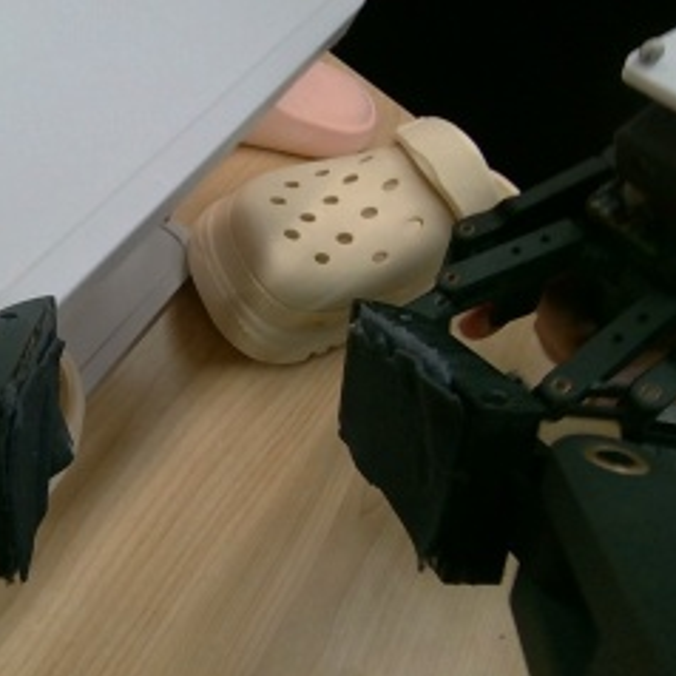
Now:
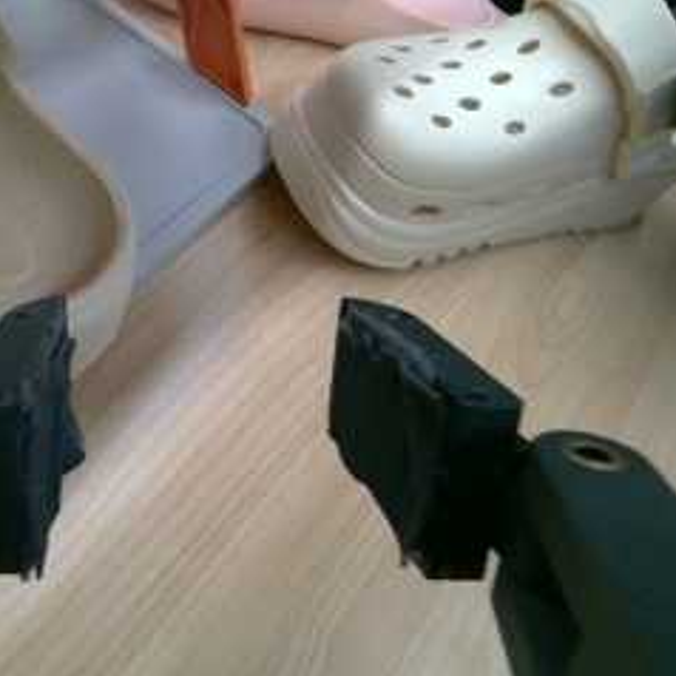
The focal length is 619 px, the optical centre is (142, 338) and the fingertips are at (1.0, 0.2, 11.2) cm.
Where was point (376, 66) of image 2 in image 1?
[269, 207]
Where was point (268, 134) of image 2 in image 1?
[186, 249]
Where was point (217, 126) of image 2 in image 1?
[147, 242]
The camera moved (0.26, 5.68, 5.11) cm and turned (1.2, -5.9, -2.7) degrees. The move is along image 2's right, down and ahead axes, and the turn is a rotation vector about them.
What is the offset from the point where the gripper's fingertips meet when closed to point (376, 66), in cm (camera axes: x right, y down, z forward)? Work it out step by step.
Same point in image 1: (269, 207)
Lens distortion: small
Without the rotation = (269, 207) rotated by (-1.2, 5.9, 2.7) degrees = (342, 225)
Parallax in y = 225 - 66 = 159 px
Pixels from centre = 225 - 338 = -113 px
Depth = (focal length · move down - pixels from centre · move ahead) / parallax = (619 · 5.68 - (-113) · 5.11) / 159 = (3515.92 - (-577.43)) / 159 = 4093.35 / 159 = 25.7 cm
Right of the camera = (x - centre x) · depth / focal length = (376 - 142) · 25.7 / 619 = 9.7 cm
Down from the camera = (y - centre y) · depth / focal length = (66 - 338) · 25.7 / 619 = -11.3 cm
From the fingertips = (right, down, depth) - fingertips = (9.7, -11.3, 25.7) - (1.0, 0.2, 11.2) = (8.7, -11.5, 14.5) cm
Between the fingers? no
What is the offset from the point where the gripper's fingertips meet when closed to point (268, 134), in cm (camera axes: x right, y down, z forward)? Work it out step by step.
Same point in image 1: (186, 249)
Lens distortion: small
Without the rotation = (186, 249) rotated by (-1.2, 5.9, 2.7) degrees = (254, 265)
Parallax in y = 265 - 134 = 131 px
Pixels from centre = 265 - 338 = -73 px
Depth = (focal length · move down - pixels from centre · move ahead) / parallax = (619 · 5.68 - (-73) · 5.11) / 131 = (3515.92 - (-373.03)) / 131 = 3888.95 / 131 = 29.7 cm
Right of the camera = (x - centre x) · depth / focal length = (268 - 142) · 29.7 / 619 = 6.0 cm
Down from the camera = (y - centre y) · depth / focal length = (134 - 338) · 29.7 / 619 = -9.8 cm
From the fingertips = (right, down, depth) - fingertips = (6.0, -9.8, 29.7) - (1.0, 0.2, 11.2) = (5.0, -10.0, 18.5) cm
Between the fingers? no
